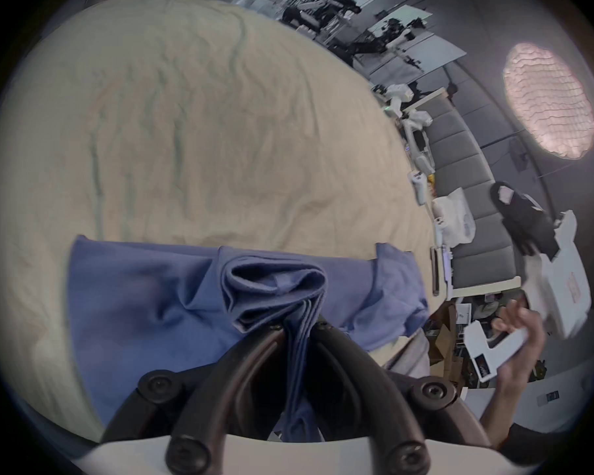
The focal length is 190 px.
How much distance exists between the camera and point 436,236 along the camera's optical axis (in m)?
0.593

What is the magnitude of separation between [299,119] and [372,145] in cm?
24.7

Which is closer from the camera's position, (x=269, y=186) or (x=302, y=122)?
(x=269, y=186)

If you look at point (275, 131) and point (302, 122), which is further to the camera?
point (302, 122)

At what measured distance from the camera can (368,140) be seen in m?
0.402

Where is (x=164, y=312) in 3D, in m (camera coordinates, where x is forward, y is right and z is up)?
(0.107, -0.097, -0.055)

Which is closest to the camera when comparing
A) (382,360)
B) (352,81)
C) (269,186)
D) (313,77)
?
(269,186)

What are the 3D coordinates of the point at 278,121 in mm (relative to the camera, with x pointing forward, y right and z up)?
(225, -26, 161)

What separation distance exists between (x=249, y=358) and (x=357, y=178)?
1.035ft

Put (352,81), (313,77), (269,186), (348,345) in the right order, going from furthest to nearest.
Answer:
(352,81) → (313,77) → (269,186) → (348,345)

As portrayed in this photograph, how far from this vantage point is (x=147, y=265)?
0.101 m

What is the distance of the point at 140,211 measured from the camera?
0.365ft

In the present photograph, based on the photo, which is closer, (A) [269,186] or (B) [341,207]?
(A) [269,186]

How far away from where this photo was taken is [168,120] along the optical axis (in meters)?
0.133

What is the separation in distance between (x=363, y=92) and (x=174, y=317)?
86.2 cm

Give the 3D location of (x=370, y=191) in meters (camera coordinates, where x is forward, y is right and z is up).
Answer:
(0.326, 0.138, 0.086)

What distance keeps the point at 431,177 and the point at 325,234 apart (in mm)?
883

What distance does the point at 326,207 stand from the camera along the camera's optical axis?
23.8 centimetres

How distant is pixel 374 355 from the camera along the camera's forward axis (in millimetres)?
228

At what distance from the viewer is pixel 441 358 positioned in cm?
90.2

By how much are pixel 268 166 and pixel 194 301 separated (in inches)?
6.13

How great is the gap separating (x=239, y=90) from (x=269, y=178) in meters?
0.147

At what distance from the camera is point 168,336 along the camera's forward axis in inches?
4.05
